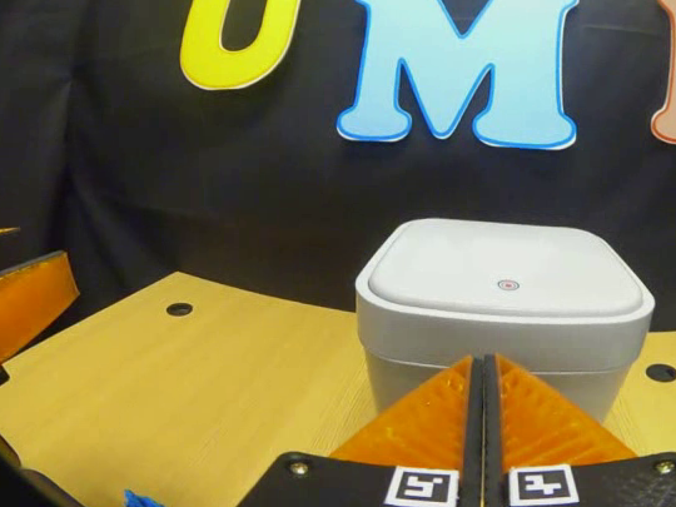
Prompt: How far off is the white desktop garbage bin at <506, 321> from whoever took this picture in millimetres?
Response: 202 millimetres

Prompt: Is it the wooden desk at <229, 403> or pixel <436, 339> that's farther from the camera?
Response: the wooden desk at <229, 403>

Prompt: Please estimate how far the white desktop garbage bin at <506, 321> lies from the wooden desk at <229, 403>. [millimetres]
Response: 418 millimetres

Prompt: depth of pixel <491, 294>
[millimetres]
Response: 219 millimetres

